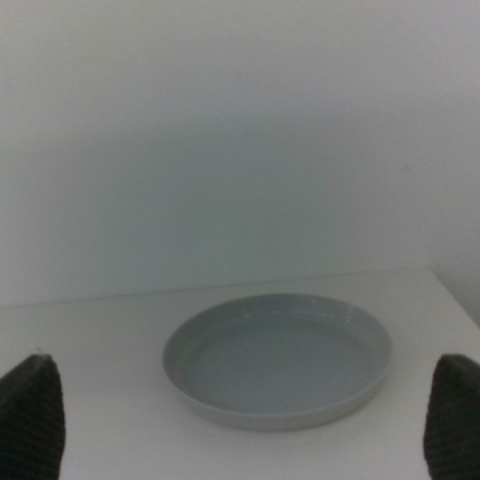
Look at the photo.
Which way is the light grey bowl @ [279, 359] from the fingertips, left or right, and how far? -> right 50 millimeters
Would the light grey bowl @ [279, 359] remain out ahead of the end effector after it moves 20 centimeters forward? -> yep
